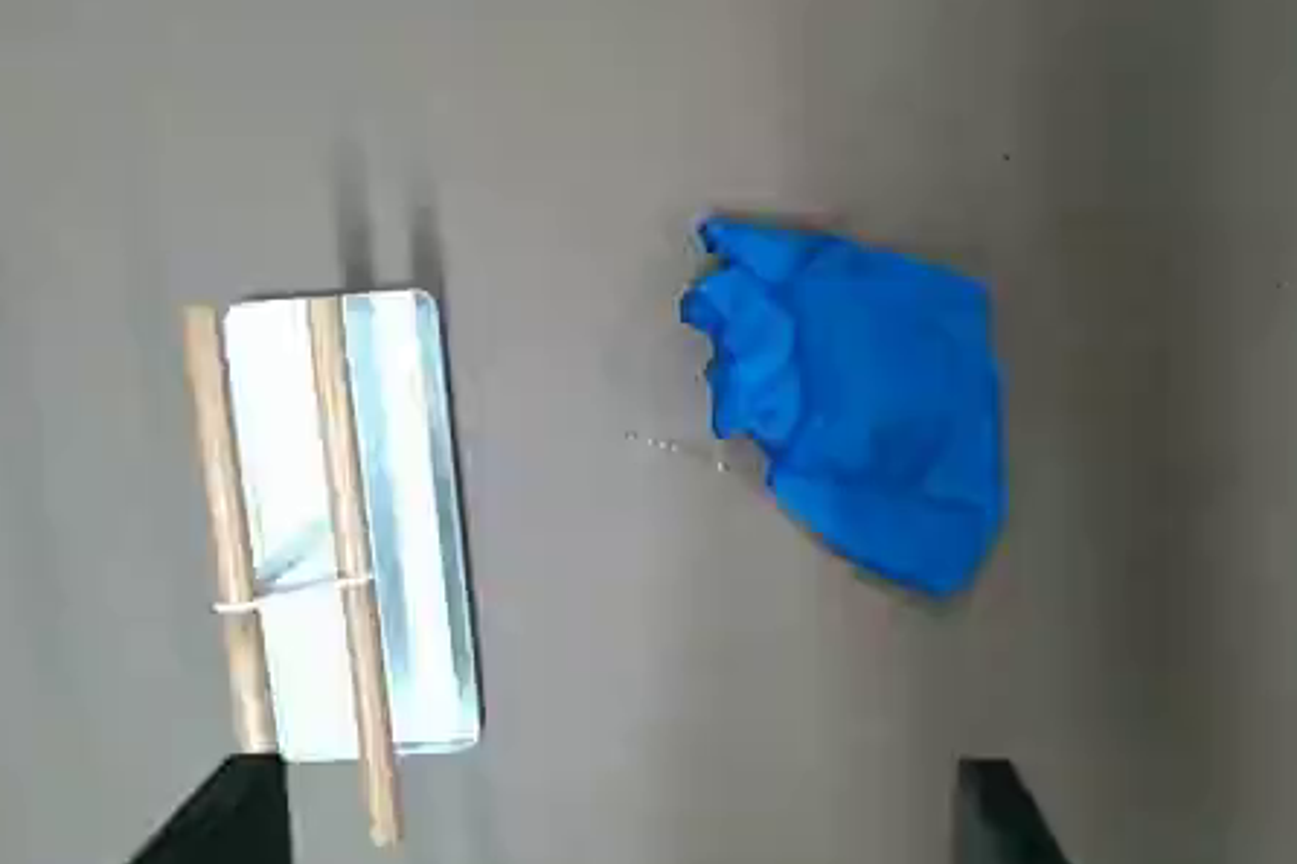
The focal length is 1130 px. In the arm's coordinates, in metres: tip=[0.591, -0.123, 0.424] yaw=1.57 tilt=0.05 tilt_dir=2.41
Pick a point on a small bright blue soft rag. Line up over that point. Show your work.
Small bright blue soft rag: at (859, 400)
Where the gripper would land: (661, 430)
Gap right in the picture: about 0.096 m
Gap up in the picture: about 0.018 m
Picture right, in the arm's axes = (cos(yaw), sin(yaw)) = (cos(1.57), sin(1.57)) = (0.001, 1.000)
Picture up, in the arm's axes = (-sin(yaw), cos(yaw)) = (-1.000, 0.001)
Move = gap right * picture right + gap up * picture up = 0.096 * (0.001, 1.000) + 0.018 * (-1.000, 0.001) = (-0.018, 0.096) m
New position = tip + move = (0.591, -0.123) + (-0.018, 0.096) = (0.573, -0.027) m
Distance to move = sqrt((-0.018)^2 + 0.096^2) = 0.098 m
Lined up to begin with (within 0.02 m)? 0.098 >= 0.02, so no
